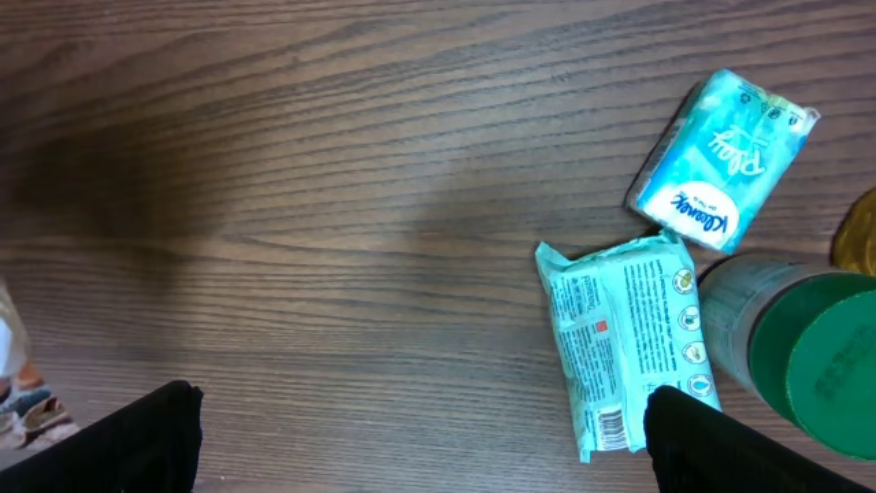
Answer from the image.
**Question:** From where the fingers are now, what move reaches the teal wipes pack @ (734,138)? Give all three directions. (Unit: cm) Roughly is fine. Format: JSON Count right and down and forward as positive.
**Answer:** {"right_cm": 14, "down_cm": -3, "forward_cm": 14}

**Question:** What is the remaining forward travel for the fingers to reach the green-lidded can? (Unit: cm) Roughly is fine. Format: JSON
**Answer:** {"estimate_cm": 7}

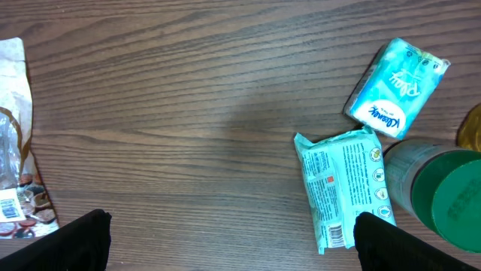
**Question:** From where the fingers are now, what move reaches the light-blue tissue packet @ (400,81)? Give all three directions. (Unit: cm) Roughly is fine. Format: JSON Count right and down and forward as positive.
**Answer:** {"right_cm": 14, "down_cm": -3, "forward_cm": 13}

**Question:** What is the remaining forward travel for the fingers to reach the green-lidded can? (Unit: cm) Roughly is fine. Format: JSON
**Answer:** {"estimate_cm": 7}

